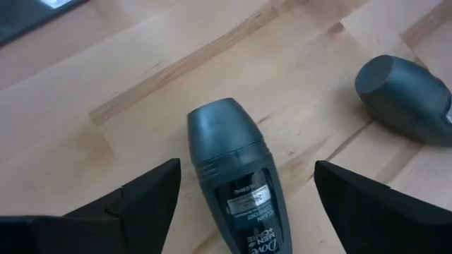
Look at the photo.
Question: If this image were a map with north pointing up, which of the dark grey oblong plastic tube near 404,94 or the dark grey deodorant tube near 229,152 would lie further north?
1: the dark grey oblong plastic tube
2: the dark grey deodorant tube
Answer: 1

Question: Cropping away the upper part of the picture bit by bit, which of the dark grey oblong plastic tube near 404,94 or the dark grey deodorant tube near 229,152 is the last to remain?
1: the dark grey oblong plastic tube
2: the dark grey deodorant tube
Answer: 2

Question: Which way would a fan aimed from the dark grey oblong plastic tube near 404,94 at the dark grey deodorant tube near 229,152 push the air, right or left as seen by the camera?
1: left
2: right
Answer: 1

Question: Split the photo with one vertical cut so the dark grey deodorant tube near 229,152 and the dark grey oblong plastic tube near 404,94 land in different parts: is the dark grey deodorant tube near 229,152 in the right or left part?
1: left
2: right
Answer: 1

